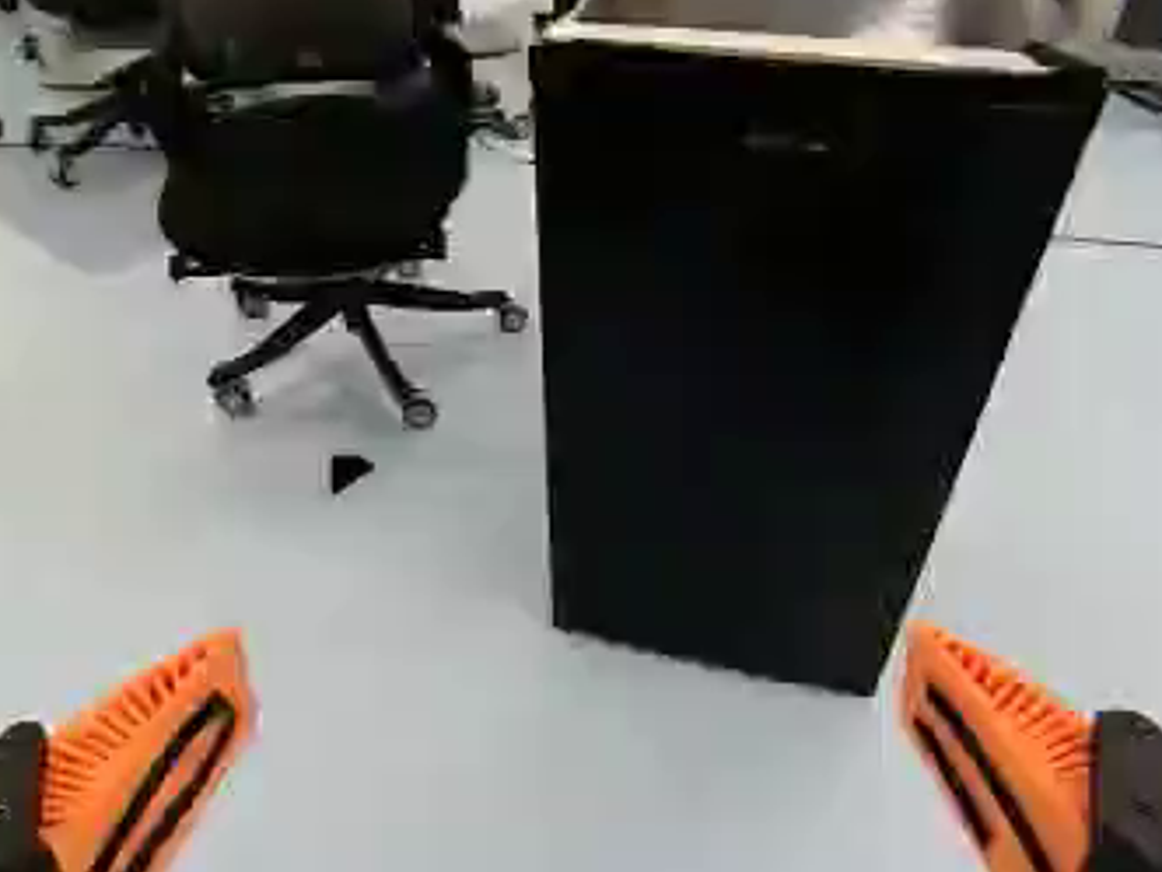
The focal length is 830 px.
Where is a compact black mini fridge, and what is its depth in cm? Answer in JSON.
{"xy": [775, 383], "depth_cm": 84.8}
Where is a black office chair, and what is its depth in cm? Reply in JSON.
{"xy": [295, 169], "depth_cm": 132.4}
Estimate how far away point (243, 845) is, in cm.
97.3
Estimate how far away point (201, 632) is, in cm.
121.2
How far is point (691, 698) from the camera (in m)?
1.122
